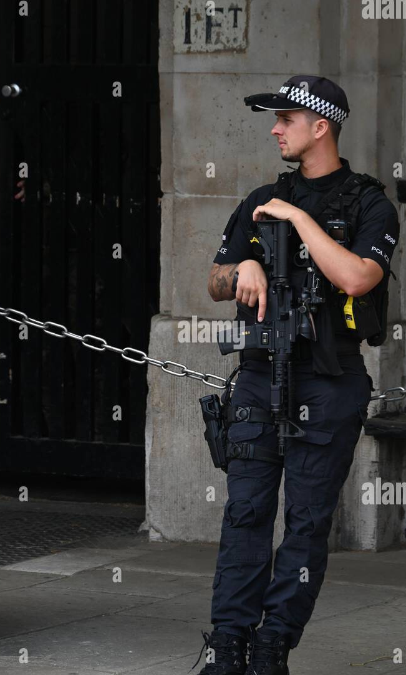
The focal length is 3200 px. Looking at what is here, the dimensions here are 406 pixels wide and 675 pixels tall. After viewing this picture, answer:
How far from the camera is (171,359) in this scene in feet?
52.2

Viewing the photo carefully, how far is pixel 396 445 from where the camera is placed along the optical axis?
50.8ft

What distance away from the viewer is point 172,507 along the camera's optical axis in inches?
630

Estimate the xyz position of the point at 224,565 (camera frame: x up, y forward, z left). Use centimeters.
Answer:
(-76, 1061, -7)

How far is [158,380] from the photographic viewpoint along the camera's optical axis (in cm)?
1595

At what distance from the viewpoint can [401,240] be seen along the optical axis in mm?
15689

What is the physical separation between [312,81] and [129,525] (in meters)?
6.65

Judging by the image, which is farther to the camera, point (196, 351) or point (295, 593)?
point (196, 351)

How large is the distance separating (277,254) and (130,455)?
23.4 feet

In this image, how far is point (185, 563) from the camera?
49.6ft

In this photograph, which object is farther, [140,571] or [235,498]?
[140,571]

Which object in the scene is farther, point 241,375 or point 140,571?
point 140,571

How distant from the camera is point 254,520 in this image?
1053 centimetres

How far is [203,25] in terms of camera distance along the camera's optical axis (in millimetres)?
15551

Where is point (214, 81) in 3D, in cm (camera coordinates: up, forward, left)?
(124, 1558, -6)

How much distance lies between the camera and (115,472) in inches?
693

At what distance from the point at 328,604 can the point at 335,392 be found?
10.1 feet

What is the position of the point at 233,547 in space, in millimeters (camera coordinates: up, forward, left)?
(-693, 10573, -101)

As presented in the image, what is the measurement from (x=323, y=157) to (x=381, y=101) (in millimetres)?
4438

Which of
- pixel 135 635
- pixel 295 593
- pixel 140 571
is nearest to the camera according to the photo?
pixel 295 593

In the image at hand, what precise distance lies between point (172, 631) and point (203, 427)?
3.18m

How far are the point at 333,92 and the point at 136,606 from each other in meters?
3.36

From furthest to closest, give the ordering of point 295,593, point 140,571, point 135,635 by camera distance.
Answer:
point 140,571 → point 135,635 → point 295,593
